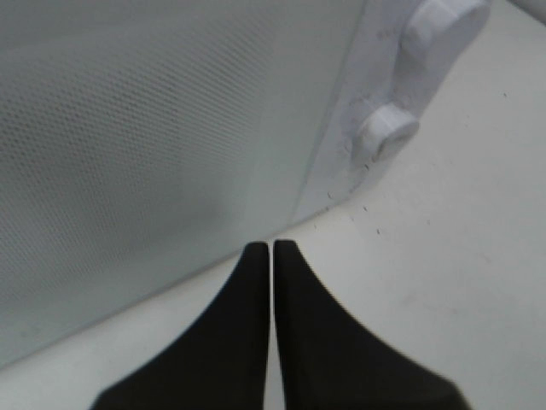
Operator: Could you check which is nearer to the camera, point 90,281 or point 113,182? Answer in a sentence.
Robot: Point 113,182 sits closer.
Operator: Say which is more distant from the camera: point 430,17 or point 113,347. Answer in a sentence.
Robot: Point 113,347 is further.
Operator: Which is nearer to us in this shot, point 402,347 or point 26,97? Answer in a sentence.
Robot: Pretty sure it's point 26,97.
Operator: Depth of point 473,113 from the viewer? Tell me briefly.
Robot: Around 44.1 cm.
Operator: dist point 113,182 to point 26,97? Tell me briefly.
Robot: ~5.5 cm
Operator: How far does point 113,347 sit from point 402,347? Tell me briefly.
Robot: Close to 18.6 cm.
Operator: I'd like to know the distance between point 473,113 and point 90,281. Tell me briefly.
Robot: 39.5 cm
